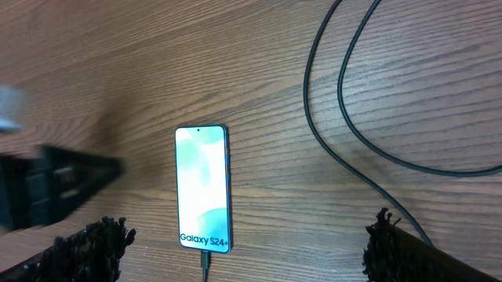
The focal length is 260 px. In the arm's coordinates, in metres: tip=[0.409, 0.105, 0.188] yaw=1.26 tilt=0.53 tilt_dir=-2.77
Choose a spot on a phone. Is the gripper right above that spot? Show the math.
Phone: at (201, 141)
Going straight down, the gripper lands at: (312, 167)
Error right in the image: about -0.136 m
Error up in the image: about 0.027 m
Image right, in the arm's axes = (cos(yaw), sin(yaw)) = (cos(1.26), sin(1.26)) = (0.306, 0.952)
Image up, in the arm's axes = (-sin(yaw), cos(yaw)) = (-0.952, 0.306)
Move = error right * image right + error up * image up = -0.136 * (0.306, 0.952) + 0.027 * (-0.952, 0.306) = (-0.067, -0.121) m
Target = tip + move = (0.409, 0.105) + (-0.067, -0.121) = (0.342, -0.016) m
Distance to move = sqrt((-0.067)^2 + (-0.121)^2) = 0.138 m
Lined up (within 0.02 m)? 0.138 >= 0.02, so no
